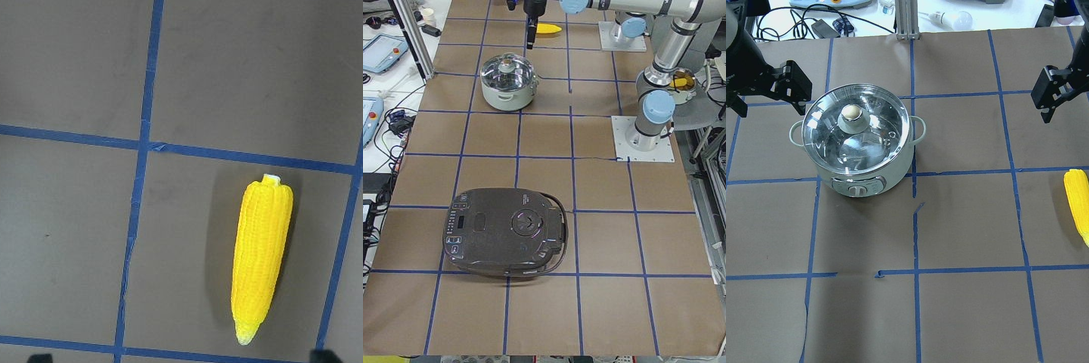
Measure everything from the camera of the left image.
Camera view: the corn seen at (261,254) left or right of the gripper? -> right
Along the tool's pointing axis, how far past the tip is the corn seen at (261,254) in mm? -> 269
